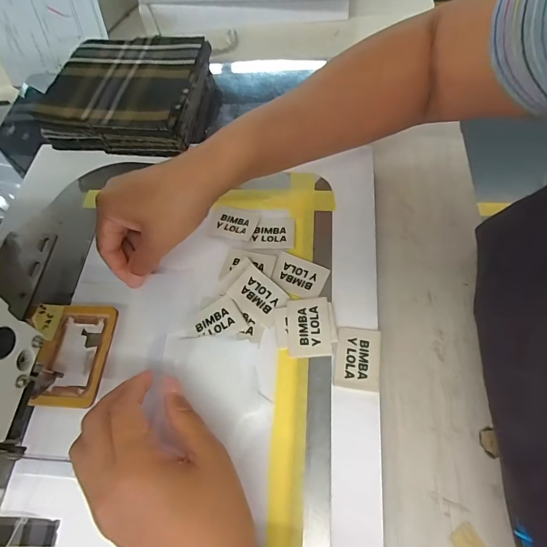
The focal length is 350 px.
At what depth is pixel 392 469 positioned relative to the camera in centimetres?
25.6

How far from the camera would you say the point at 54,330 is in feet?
0.966

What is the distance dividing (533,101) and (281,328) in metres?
0.248

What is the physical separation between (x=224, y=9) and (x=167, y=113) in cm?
25.3

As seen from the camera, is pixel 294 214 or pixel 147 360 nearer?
pixel 147 360

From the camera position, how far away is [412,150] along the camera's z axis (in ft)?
1.282

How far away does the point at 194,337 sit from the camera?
29.6cm

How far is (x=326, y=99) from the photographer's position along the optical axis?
279 mm

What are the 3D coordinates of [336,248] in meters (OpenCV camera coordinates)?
(0.059, -0.024, 0.324)

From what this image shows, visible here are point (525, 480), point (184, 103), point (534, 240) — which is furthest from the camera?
point (184, 103)

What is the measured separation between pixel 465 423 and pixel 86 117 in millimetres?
465

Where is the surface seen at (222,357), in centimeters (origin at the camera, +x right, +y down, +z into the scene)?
(-4.1, 6.8, 28.4)

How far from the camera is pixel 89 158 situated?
0.413 metres

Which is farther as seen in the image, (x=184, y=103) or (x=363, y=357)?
(x=184, y=103)

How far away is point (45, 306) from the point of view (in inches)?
11.92

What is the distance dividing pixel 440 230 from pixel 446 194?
4.7 cm

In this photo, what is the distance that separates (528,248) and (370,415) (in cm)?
15.2

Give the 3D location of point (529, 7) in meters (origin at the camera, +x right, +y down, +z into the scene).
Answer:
(0.159, -0.165, 0.218)

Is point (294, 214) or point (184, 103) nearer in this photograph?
point (294, 214)

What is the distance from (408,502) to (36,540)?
26.4 centimetres

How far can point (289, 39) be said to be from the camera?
49.5cm

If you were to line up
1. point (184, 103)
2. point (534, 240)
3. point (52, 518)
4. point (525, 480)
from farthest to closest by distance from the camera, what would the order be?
point (184, 103), point (52, 518), point (534, 240), point (525, 480)

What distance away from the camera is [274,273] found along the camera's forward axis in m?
0.315
